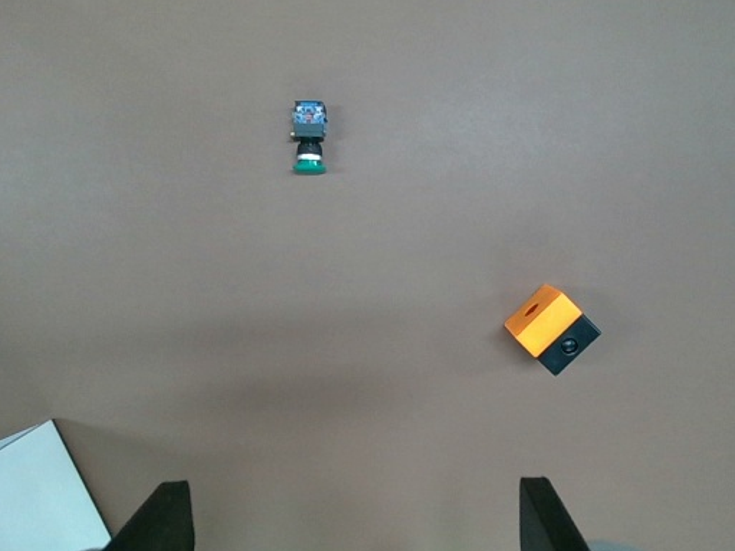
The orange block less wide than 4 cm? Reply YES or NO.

NO.

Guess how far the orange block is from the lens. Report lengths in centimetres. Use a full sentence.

The estimated depth of the orange block from the camera is 61.0 cm.

